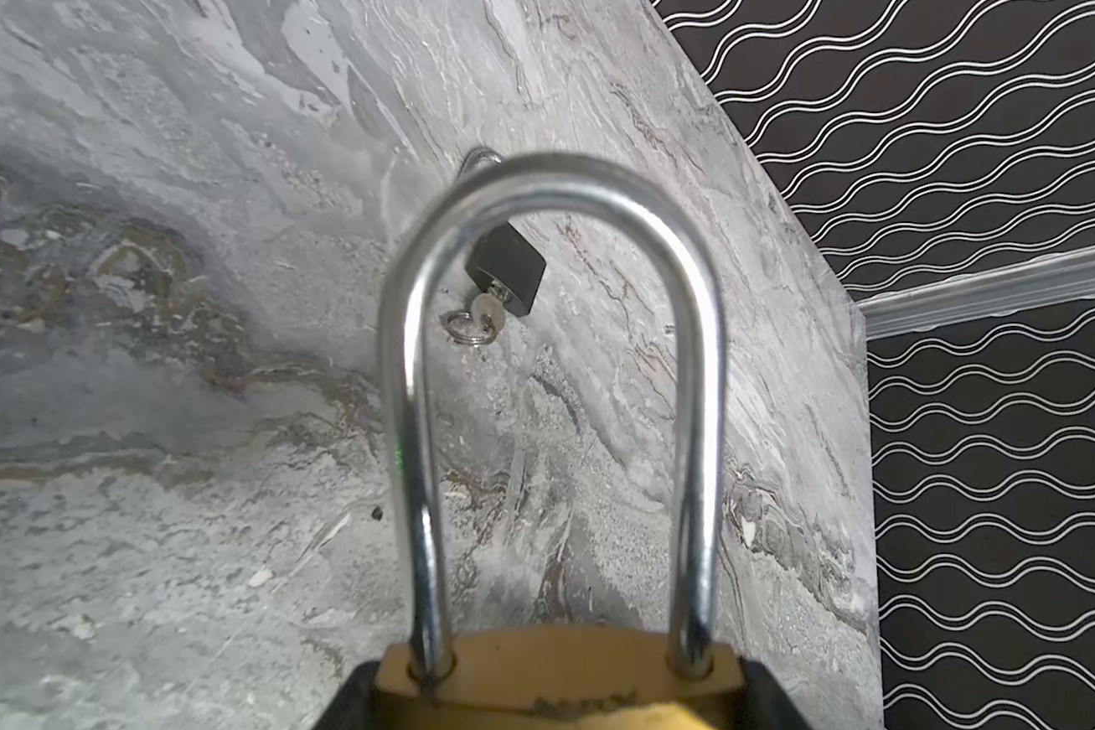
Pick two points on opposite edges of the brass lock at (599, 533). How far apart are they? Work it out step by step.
Actual size ≈ 4.6 cm
Opposite edges: (399, 533), (717, 533)
Size in the image = 717 - 399 = 318 px
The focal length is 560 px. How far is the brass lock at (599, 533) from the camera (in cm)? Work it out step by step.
Depth = focal length · actual size / size in the image = 560 · 4.6 / 318 = 8.1 cm
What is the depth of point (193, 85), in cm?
16.9
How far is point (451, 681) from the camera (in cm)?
8.2
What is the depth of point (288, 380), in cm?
17.8
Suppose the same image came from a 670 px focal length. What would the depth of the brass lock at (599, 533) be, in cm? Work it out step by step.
Depth = focal length · actual size / size in the image = 670 · 4.6 / 318 = 9.7 cm
